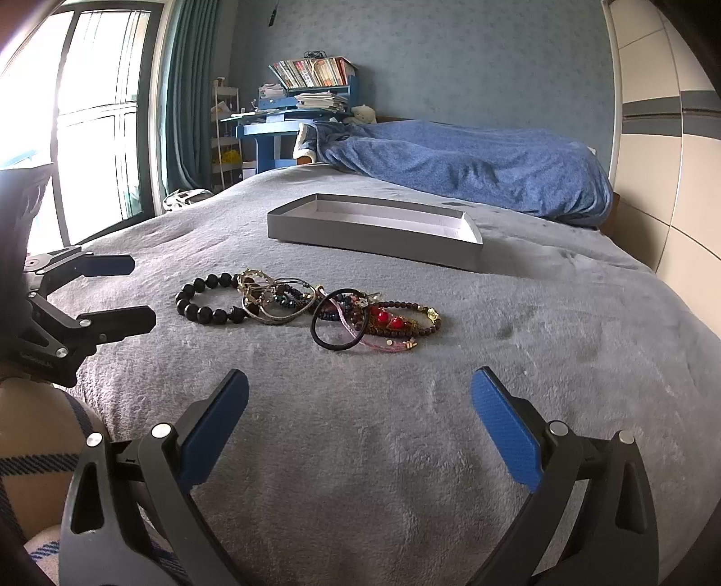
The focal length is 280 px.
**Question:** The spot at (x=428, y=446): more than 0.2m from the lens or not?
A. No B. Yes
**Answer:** A.

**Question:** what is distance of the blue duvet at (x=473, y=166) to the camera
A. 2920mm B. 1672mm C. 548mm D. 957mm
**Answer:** D.

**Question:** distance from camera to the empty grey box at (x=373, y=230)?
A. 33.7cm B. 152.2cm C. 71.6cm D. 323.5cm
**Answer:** A.

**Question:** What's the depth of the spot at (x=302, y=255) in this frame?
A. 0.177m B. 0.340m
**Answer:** B.

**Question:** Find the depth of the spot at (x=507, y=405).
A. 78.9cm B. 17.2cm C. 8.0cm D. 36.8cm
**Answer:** C.

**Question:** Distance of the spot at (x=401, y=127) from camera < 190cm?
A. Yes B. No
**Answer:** A.

